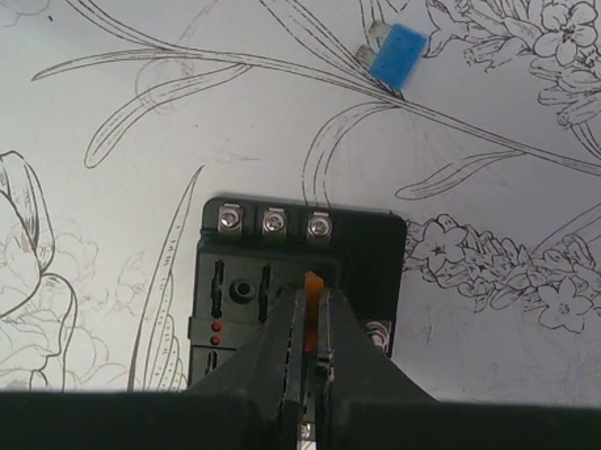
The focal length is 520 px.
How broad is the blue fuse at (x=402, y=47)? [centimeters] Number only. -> 1.3
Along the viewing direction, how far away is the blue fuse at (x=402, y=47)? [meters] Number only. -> 0.172
